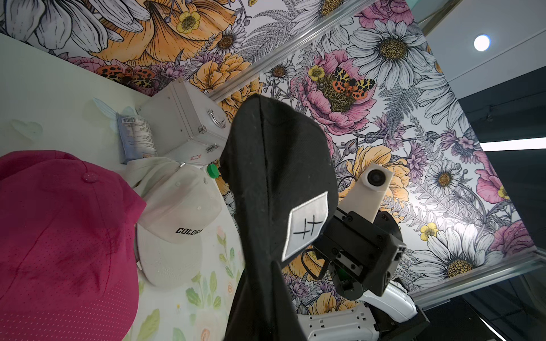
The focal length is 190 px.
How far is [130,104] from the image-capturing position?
53.0cm

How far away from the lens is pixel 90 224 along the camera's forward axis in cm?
24.4

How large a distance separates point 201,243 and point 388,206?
692mm

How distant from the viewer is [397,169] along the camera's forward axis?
0.74 meters

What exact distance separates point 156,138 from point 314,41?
0.69 metres

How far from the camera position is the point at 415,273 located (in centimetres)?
73.2

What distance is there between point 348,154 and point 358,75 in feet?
0.97

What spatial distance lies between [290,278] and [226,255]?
0.34m

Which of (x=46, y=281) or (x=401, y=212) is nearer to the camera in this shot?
(x=46, y=281)

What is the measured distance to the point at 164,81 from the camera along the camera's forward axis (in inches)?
24.88

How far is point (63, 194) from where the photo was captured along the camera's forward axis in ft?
0.77

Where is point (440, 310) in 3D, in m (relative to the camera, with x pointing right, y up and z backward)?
(0.664, -0.520, -0.731)

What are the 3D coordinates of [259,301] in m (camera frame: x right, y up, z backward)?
(-0.003, -0.044, -0.066)

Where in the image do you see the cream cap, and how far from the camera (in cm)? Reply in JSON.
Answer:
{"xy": [177, 212], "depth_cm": 37.1}

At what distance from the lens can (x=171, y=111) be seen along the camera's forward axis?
19.94 inches

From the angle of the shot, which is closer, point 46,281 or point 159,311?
point 46,281

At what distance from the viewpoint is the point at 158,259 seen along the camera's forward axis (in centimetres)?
36.6

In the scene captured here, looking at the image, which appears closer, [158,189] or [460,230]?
[158,189]

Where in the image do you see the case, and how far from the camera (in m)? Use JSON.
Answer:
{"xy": [182, 118], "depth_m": 0.498}
